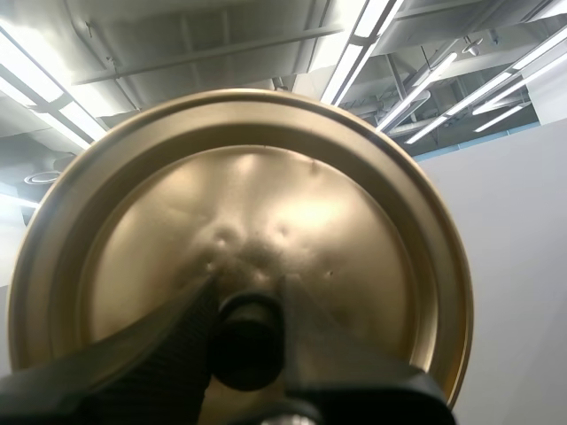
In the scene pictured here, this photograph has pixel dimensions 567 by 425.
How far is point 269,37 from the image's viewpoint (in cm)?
210.4

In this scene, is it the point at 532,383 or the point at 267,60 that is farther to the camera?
the point at 267,60

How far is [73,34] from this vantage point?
5.742ft

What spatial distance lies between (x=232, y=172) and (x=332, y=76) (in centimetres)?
266.3

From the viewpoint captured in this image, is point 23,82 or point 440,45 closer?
point 23,82

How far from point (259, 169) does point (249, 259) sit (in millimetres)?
38

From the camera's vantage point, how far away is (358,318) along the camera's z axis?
14.7 centimetres

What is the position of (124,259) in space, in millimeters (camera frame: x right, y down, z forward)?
(-68, 20, 142)

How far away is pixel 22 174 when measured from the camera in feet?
11.02

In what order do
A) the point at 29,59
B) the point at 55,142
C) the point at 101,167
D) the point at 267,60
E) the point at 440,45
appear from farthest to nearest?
the point at 440,45, the point at 55,142, the point at 267,60, the point at 29,59, the point at 101,167

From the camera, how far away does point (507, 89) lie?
4.66 m

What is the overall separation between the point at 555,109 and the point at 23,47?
5.65 m

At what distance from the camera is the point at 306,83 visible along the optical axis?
10.946 ft

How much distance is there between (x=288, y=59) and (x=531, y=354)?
7.520 feet

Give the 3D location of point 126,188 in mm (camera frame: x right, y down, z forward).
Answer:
(-67, -10, 141)

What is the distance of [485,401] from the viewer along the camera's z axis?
0.54 meters

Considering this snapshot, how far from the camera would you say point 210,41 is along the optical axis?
2014mm

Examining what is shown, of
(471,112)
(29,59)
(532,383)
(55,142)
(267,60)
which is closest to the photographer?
(532,383)

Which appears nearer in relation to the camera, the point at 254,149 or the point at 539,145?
the point at 254,149

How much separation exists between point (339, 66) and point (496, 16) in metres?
1.24

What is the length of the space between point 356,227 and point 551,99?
5802 mm

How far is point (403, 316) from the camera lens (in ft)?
0.49

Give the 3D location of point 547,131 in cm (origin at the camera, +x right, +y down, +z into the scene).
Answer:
(46.2, -14.4, 61.3)
